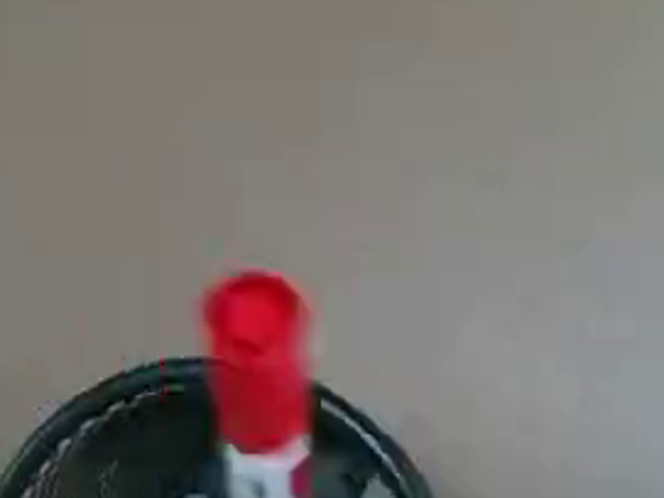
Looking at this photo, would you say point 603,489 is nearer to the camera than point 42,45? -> Yes.
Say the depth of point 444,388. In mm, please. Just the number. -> 257
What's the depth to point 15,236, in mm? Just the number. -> 282
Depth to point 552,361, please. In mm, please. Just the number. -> 255
